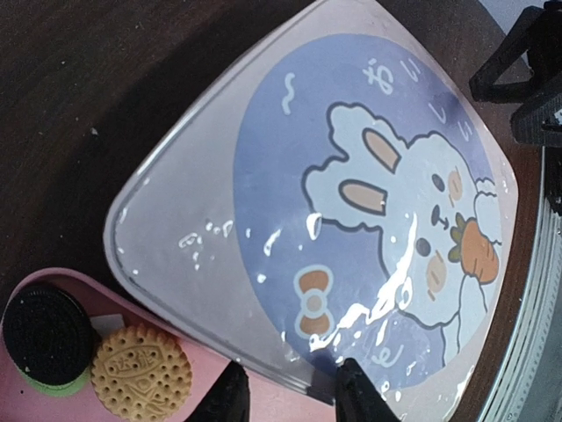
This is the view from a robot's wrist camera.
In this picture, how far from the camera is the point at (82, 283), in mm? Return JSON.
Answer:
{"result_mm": 111}
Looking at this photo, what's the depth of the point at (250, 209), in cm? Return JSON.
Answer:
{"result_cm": 9}
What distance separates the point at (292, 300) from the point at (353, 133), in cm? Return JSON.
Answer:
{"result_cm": 6}
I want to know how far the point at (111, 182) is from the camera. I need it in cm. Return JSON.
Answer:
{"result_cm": 13}
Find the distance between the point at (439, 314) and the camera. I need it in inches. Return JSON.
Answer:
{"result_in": 4}
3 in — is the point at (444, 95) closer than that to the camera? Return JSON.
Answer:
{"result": false}
